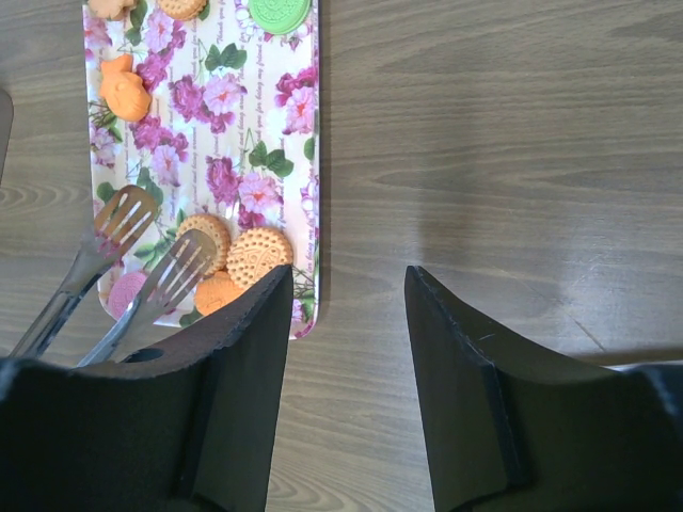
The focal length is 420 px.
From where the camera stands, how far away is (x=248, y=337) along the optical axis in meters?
0.094

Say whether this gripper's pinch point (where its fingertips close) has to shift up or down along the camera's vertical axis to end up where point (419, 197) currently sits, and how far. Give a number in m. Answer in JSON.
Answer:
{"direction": "up", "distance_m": 0.057}

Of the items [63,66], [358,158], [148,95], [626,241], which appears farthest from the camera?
[63,66]

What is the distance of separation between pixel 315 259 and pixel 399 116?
0.109 m

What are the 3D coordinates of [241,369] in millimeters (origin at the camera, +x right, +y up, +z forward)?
(-22, -23, 87)

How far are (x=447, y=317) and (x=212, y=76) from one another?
0.290 meters

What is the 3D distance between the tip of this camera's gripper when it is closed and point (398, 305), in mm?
137

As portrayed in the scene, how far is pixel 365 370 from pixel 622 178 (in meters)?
0.197

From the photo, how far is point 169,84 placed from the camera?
1.080 ft

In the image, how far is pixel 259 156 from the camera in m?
0.305

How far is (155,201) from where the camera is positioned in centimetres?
34.3

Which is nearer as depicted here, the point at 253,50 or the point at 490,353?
the point at 490,353

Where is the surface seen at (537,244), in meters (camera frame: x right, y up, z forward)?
(0.114, 0.009, 0.248)

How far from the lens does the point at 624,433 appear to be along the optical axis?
0.120 ft

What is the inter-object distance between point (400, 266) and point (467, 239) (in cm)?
4.7

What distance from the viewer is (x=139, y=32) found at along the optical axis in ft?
1.098

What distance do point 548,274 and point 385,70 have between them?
0.541 ft

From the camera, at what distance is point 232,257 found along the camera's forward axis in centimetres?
29.9

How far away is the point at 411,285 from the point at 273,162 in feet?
0.618

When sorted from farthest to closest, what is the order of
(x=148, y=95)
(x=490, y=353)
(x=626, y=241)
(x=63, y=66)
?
(x=63, y=66) > (x=148, y=95) > (x=626, y=241) > (x=490, y=353)

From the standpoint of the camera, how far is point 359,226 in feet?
0.940

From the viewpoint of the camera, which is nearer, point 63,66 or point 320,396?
point 320,396

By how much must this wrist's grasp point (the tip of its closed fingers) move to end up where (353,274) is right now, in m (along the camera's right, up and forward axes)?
(0.006, 0.007, 0.141)

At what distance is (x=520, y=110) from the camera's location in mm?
246

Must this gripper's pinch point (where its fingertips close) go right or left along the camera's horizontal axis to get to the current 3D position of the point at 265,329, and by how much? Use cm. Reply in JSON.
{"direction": "left", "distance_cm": 2.0}

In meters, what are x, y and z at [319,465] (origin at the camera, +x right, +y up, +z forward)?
(-0.020, -0.154, 0.311)

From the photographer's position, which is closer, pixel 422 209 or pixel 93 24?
pixel 422 209
